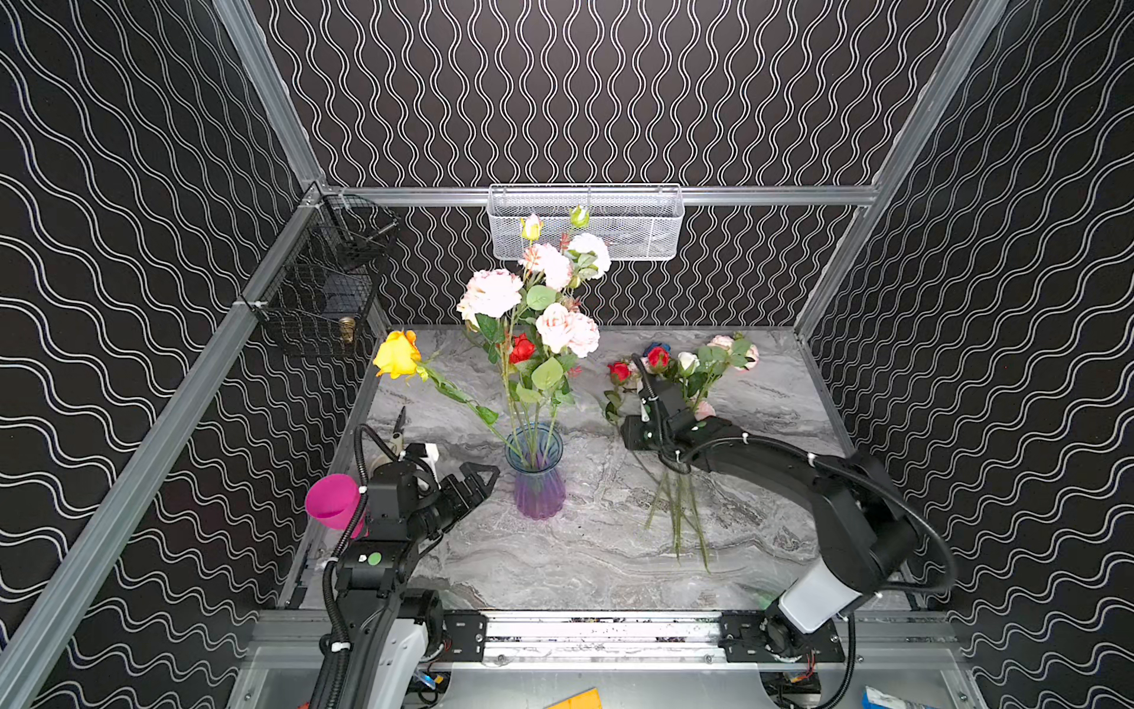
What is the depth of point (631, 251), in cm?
92.0
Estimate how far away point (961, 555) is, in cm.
74.0
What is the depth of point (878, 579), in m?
0.45
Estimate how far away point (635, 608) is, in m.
0.79
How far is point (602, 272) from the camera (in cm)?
68.3
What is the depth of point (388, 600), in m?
0.52
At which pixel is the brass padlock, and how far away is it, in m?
(348, 322), 0.834 m
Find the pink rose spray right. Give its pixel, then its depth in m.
(736, 350), 1.066 m
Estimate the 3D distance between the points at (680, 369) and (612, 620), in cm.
54.5
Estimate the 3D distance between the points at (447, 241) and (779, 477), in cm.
88.3
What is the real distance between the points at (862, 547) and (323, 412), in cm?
100.2
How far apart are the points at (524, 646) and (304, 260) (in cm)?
86.4
